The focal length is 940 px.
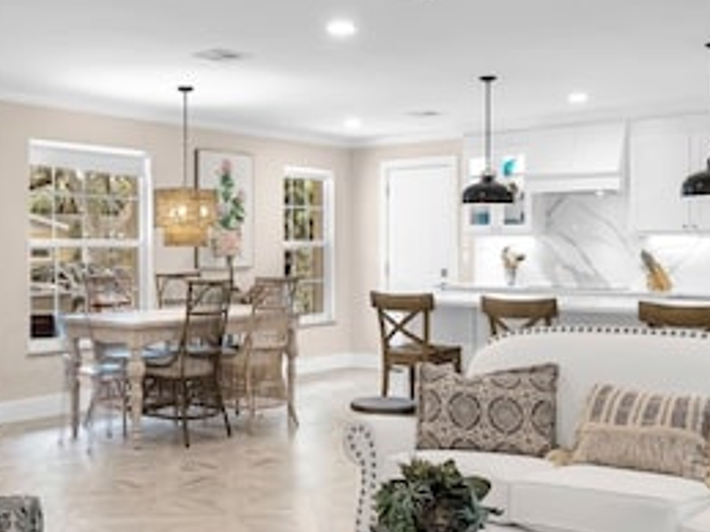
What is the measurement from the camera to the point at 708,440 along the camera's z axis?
10.8 ft

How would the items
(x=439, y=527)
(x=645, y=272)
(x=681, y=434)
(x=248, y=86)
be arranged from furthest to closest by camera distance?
1. (x=645, y=272)
2. (x=248, y=86)
3. (x=681, y=434)
4. (x=439, y=527)

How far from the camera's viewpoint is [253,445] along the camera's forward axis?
600 centimetres

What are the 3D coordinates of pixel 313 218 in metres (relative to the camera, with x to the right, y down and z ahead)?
(-0.44, -0.49, 9.63)

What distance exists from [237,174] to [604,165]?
319 cm

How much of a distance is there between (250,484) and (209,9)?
247 cm

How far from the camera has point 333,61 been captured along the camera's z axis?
5880mm

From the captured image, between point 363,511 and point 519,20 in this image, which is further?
point 519,20

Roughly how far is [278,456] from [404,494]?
11.9 feet

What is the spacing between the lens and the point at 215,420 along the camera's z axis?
6857 mm

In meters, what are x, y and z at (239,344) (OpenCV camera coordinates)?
(-0.83, 0.56, 6.69)

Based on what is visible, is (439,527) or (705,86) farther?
(705,86)

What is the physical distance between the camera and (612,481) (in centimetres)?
312

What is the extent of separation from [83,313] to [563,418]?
3889 millimetres

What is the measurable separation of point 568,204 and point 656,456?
5.61 metres

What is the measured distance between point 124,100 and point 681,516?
17.8 ft

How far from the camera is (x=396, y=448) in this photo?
356cm

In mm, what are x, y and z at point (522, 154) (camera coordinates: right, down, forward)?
(1478, -996, 8611)

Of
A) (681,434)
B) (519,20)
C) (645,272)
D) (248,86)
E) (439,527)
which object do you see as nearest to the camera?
(439,527)

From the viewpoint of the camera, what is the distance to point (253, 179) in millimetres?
8721

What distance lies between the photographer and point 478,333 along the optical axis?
6407 millimetres

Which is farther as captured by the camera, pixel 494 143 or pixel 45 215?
pixel 494 143

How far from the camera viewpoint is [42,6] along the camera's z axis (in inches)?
177
